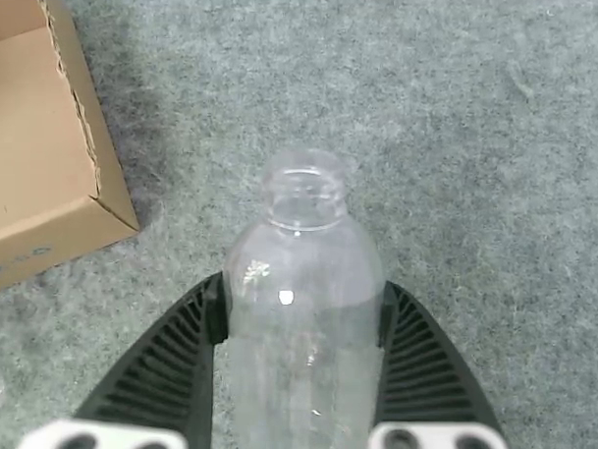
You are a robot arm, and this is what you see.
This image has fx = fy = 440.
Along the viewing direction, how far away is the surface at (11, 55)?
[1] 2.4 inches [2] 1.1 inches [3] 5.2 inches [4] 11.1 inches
[4]
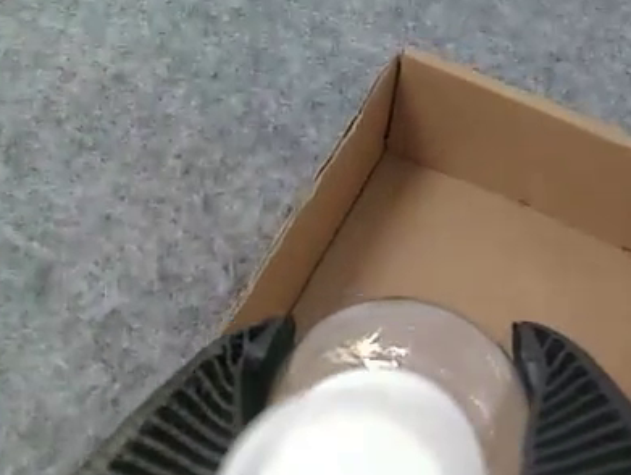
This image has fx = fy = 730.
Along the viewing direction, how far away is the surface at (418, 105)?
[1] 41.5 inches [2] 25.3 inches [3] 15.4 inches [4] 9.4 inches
[4]
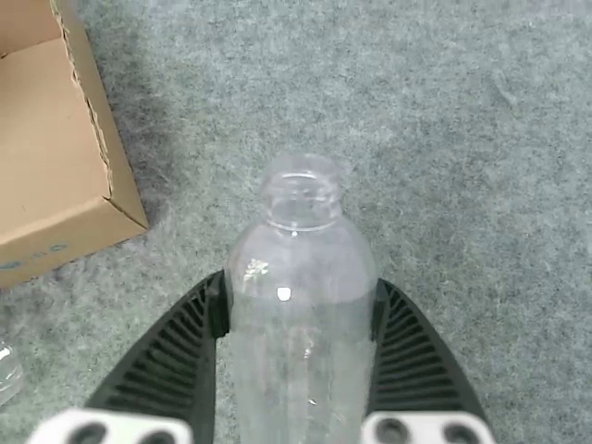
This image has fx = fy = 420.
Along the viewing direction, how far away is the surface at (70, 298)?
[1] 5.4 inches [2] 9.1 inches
[2]
